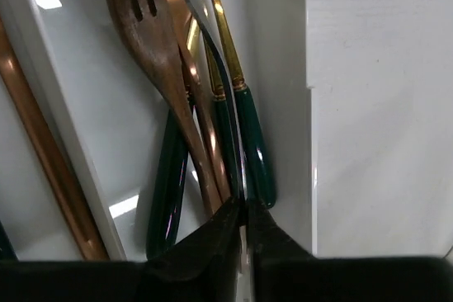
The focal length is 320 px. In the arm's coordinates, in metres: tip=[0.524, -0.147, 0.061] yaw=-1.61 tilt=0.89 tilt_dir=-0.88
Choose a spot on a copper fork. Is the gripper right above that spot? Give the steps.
Copper fork: at (140, 13)
Where the gripper would land: (220, 192)
Offset right in the picture ≈ -0.031 m
Offset up in the picture ≈ 0.080 m
Picture right, in the arm's axes = (cos(yaw), sin(yaw)) = (cos(-1.61), sin(-1.61)) = (-0.039, -0.999)
Picture up, in the arm's axes = (-sin(yaw), cos(yaw)) = (0.999, -0.039)
Move = offset right * picture right + offset up * picture up = -0.031 * (-0.039, -0.999) + 0.080 * (0.999, -0.039) = (0.081, 0.028) m
Goal = tip + move = (0.524, -0.147) + (0.081, 0.028) = (0.605, -0.119) m
Length of the move = sqrt(0.081^2 + 0.028^2) = 0.086 m
Lined up (within 0.02 m)? 0.086 >= 0.02, so no
